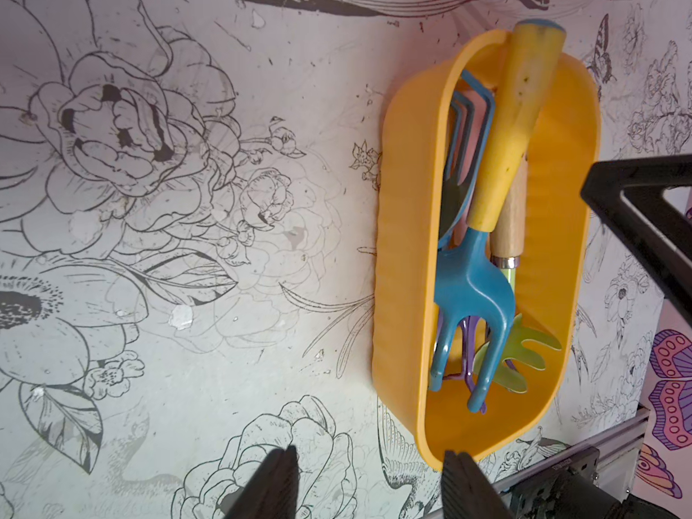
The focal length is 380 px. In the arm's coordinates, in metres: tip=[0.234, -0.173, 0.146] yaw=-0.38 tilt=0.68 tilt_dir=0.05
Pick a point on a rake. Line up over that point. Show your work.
Rake: at (472, 291)
Going straight down, the gripper lands at: (220, 315)
Offset right in the picture ~ 0.132 m
Offset up in the picture ~ 0.003 m
Picture right, in the arm's axes = (cos(yaw), sin(yaw)) = (cos(-0.38), sin(-0.38)) = (0.929, -0.371)
Picture up, in the arm's axes = (-sin(yaw), cos(yaw)) = (0.371, 0.929)
Move = offset right * picture right + offset up * picture up = 0.132 * (0.929, -0.371) + 0.003 * (0.371, 0.929) = (0.124, -0.046) m
Target = tip + move = (0.234, -0.173) + (0.124, -0.046) = (0.358, -0.219) m
Length of the move = sqrt(0.124**2 + (-0.046)**2) = 0.132 m
Lined up already (within 0.02 m)? 0.132 >= 0.02, so no
